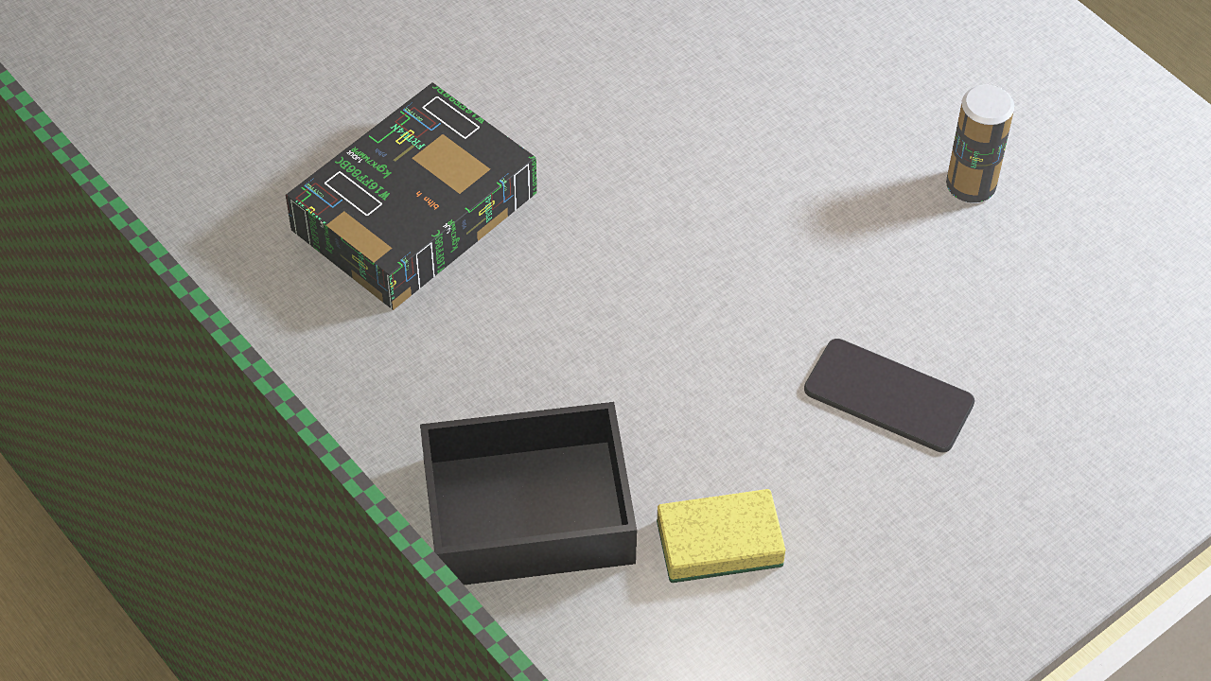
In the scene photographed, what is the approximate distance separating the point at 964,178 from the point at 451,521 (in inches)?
25.67

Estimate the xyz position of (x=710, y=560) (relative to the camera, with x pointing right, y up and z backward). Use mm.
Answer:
(98, -204, -2145)

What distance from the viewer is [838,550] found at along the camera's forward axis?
7.175 ft

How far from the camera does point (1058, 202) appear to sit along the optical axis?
2.435 m

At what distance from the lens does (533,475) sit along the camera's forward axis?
87.77 inches

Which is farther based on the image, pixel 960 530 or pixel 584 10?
pixel 584 10

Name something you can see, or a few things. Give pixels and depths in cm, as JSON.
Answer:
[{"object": "box", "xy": [412, 195], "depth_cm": 235.8}, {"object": "sponge", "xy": [720, 535], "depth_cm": 216.1}]

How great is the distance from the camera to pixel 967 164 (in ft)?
7.819

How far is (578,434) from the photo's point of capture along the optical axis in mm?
2234

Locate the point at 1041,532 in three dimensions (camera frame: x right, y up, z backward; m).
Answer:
(0.414, -0.182, -2.200)

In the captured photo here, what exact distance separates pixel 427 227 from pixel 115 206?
1.359ft

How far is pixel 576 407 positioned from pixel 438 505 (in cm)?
16.2

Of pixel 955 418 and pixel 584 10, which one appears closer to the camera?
pixel 955 418

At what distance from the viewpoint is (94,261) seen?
2.121 m

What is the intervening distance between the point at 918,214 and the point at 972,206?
5.8 cm

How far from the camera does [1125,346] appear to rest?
2.327 m

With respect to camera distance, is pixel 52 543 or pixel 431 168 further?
pixel 52 543

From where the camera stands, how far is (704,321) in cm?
234.2
